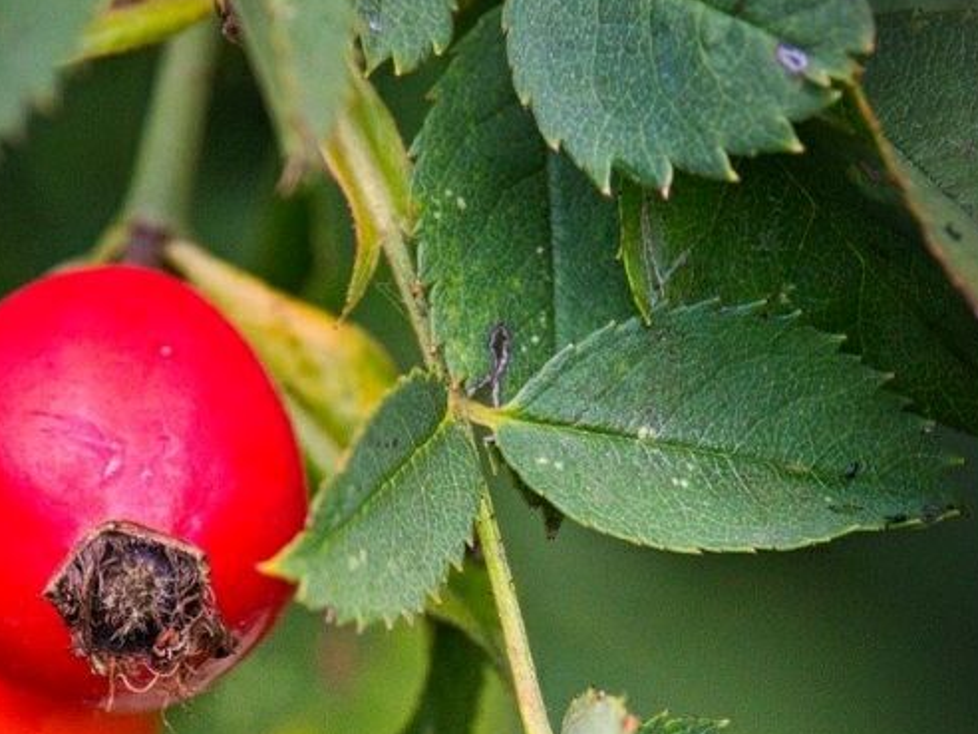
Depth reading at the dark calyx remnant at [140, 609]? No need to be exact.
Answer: Somewhere near 95 mm.
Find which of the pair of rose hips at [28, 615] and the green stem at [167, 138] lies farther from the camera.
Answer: That's the green stem.
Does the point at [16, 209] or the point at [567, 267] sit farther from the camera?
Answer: The point at [16, 209] is further away.
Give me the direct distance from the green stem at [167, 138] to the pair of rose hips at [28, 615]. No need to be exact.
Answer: Just about 33 mm.
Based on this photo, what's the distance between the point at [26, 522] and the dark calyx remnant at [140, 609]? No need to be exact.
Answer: They're about 5 mm apart.
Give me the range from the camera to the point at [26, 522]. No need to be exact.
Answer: Its depth is about 96 mm.
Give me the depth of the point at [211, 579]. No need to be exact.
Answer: Close to 96 mm.
